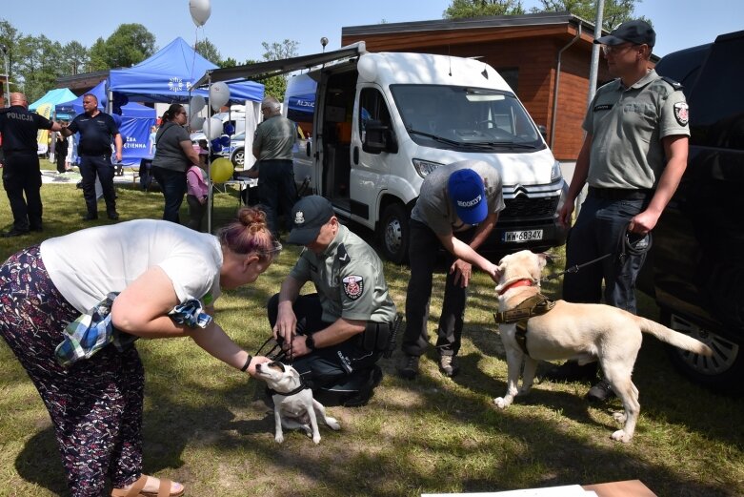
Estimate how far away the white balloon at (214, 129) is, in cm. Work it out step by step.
Opposite edges: (213, 116), (213, 139)
Physical span ≈ 38.0 cm
Span in pixels = 139 - 116 = 23 px
Focal length ≈ 540 px
Distance = focal length · physical span / span in pixels = 540 · 38.0 / 23 = 892.2 cm
